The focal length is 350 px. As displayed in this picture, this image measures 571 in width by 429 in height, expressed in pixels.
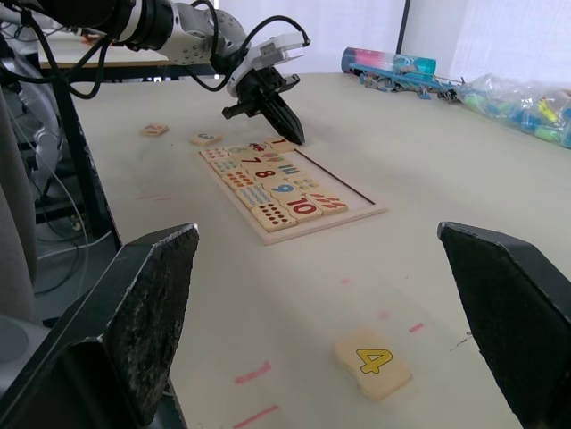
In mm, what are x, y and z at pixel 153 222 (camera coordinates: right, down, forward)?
(-112, 8, 296)

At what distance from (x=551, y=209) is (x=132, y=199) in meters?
0.414

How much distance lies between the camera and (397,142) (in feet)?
1.604

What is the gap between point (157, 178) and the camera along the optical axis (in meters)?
0.366

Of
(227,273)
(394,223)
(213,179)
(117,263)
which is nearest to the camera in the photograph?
(117,263)

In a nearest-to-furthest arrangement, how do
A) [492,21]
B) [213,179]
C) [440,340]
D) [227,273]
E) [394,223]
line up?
[440,340] → [227,273] → [394,223] → [213,179] → [492,21]

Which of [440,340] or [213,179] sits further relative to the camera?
[213,179]

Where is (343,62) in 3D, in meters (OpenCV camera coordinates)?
(0.155, -0.396, 0.916)

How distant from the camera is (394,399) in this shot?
0.174 m

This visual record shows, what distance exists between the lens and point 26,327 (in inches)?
13.89

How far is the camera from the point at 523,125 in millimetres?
571

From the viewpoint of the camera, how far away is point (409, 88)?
78.6 centimetres

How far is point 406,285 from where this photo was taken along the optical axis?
0.805ft

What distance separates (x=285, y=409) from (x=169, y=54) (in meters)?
0.417

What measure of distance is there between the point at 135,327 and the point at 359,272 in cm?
21.0

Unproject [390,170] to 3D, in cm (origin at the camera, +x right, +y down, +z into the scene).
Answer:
(12.3, -5.0, 40.9)

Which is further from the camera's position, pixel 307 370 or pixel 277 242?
pixel 277 242

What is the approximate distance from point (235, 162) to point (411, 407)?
11.75 inches

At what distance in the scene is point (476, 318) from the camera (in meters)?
0.084

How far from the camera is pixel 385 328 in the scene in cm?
21.1

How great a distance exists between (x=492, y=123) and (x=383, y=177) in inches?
13.74

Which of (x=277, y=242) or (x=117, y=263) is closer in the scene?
(x=117, y=263)

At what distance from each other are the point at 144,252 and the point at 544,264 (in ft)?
0.267
